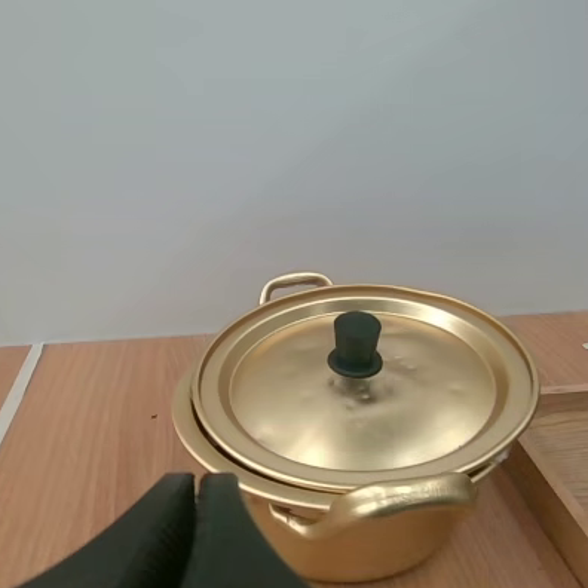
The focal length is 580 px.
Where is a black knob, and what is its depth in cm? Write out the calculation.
Location: (355, 360)
Edge pixels: (354, 312), (354, 377)
Size in pixels = 377 - 312 = 65 px
Real size ≈ 3.2 cm
Distance from the camera = focal length × real size / size in pixels = 580 × 3.2 / 65 = 28.6 cm
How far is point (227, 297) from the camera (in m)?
0.478
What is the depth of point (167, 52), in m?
0.384
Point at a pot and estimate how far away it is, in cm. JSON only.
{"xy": [358, 407], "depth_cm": 26.4}
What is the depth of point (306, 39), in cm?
38.7
